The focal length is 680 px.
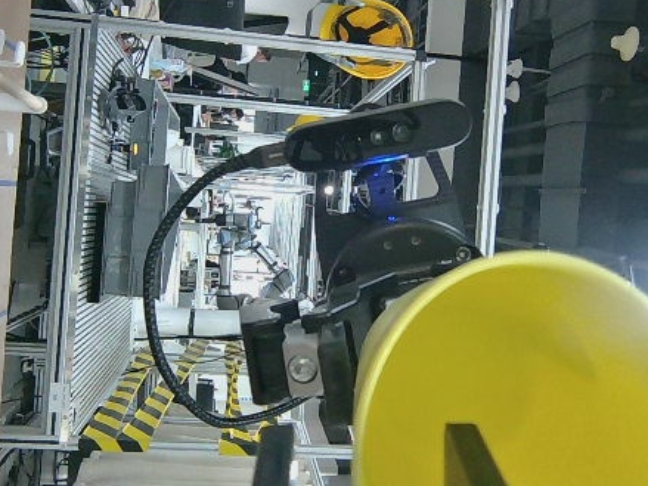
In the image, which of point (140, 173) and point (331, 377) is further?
point (140, 173)

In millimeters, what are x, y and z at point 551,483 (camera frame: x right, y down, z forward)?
(63, 66, 192)

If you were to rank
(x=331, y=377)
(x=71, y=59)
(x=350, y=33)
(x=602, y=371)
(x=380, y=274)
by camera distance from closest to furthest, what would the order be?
(x=602, y=371)
(x=331, y=377)
(x=380, y=274)
(x=71, y=59)
(x=350, y=33)

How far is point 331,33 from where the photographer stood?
1.985 meters

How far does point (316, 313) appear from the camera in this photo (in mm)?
245

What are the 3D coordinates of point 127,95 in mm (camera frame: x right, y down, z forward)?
(-616, -463, 2128)

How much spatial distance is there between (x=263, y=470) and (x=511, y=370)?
0.086 m

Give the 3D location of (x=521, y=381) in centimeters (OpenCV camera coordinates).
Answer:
(5.5, 3.8, 19.2)

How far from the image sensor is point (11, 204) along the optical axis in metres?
1.254

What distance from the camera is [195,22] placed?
7.471 ft

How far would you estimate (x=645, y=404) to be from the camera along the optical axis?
0.582 ft

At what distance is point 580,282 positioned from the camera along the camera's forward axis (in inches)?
6.63

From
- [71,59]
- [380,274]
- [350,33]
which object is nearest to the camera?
[380,274]

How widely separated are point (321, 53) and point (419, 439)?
1797 millimetres

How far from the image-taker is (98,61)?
1.895 m

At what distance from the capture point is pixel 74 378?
191.5 centimetres

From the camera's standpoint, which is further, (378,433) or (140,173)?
(140,173)

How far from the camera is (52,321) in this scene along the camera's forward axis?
1826mm

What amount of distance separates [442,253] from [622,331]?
124 mm

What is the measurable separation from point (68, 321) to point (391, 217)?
170.4 centimetres

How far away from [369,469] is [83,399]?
207.1 cm

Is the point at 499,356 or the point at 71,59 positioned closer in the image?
the point at 499,356

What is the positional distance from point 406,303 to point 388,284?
8.4 centimetres
